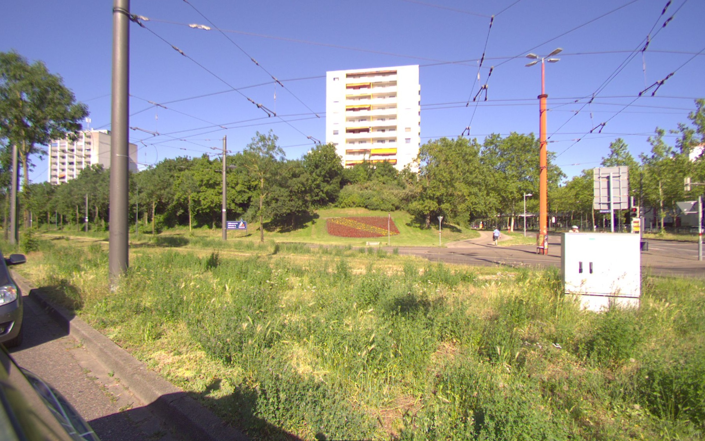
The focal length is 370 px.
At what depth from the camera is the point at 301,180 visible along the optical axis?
44.0 meters

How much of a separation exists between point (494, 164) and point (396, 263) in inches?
2510

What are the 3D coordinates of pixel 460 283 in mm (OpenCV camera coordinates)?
(2627, 1443, 8489)

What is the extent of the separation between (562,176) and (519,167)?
8013mm

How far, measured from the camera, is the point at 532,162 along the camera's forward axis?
68345mm

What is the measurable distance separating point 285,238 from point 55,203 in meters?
48.0

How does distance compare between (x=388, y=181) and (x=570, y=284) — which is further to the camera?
(x=388, y=181)

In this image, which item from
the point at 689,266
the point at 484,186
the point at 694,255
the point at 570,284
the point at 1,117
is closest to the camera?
the point at 570,284

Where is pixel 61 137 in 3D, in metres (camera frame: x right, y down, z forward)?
(-11.79, -3.26, 15.14)

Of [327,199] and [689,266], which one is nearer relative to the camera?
[689,266]

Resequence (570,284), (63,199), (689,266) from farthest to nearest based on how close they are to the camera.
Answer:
(63,199) → (689,266) → (570,284)

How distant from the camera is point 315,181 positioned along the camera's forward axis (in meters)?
51.6

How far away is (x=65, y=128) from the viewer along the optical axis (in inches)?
604

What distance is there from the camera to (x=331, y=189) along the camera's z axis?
52450 mm

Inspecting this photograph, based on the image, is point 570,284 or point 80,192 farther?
point 80,192

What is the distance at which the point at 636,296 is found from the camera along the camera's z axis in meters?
6.30

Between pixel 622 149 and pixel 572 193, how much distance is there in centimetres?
2448

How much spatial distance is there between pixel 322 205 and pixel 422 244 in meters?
21.2

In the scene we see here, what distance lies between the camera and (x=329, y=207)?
5422 cm

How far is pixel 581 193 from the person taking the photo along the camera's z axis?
216ft

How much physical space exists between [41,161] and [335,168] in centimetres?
3339

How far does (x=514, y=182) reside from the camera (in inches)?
2943

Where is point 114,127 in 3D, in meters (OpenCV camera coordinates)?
(-4.44, -1.69, 6.99)
